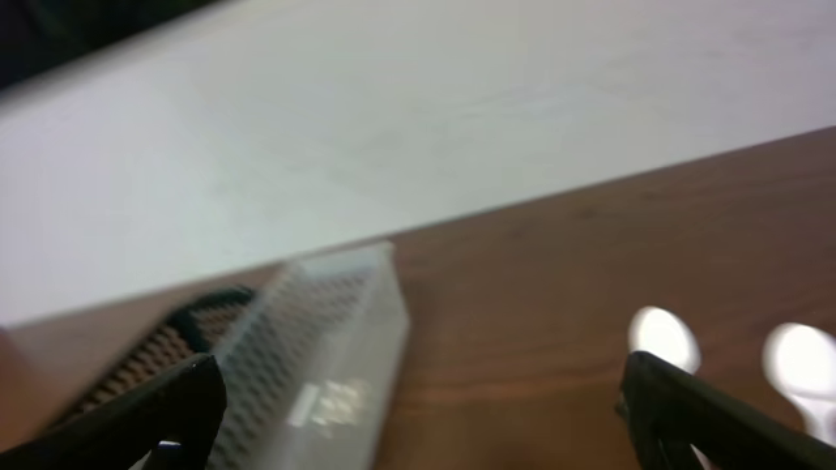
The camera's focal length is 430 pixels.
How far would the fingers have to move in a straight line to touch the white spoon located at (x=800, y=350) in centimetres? 30.4
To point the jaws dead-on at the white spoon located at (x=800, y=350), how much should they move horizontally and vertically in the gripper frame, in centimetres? right by 24.5 / down by 10.8
